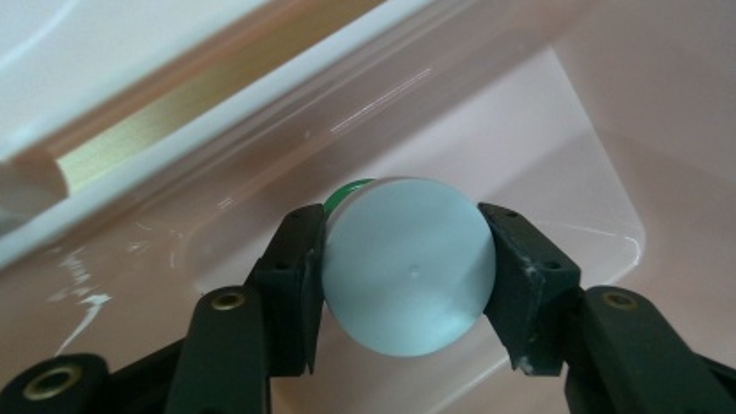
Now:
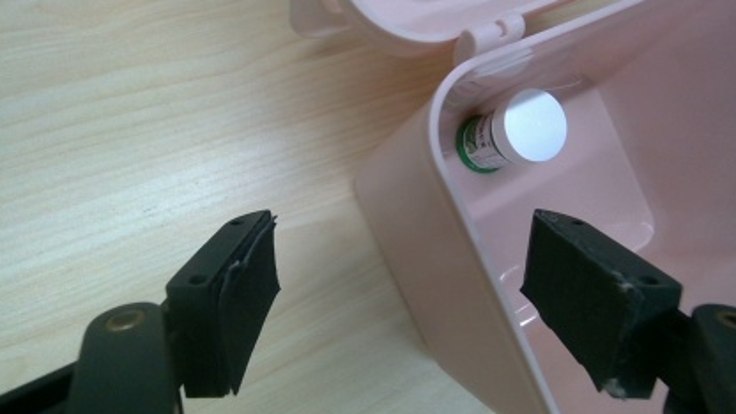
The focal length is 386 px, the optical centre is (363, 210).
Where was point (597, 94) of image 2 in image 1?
[553, 57]
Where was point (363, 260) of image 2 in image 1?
hidden
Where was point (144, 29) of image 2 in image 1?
out of view
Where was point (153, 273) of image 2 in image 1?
out of view
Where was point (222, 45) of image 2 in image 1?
out of view
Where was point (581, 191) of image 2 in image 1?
[530, 212]
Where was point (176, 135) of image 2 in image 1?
out of view
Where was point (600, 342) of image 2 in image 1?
on the gripper
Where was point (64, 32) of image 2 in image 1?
out of view
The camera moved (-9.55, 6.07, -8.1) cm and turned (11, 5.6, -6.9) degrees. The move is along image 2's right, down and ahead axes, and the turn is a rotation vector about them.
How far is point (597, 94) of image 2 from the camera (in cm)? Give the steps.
In image 1: (553, 57)
Lens distortion: small
Corrected for the turn = (553, 57) rotated by (-11, -5.6, 6.9) degrees = (511, 161)
Shift in x = 511 - 597 = -86 px
Pixels from centre = 511 - 363 = 148 px
Depth = (focal length * move right - pixels from centre * move ahead) / shift = (386 * (-9.55) - 148 * (-8.1)) / (-86) = (-3686.3 - (-1198.8)) / (-86) = -2487.5 / (-86) = 28.9 cm
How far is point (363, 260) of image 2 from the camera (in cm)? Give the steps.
In image 1: hidden, so can't triangulate
Estimated depth: about 23.6 cm
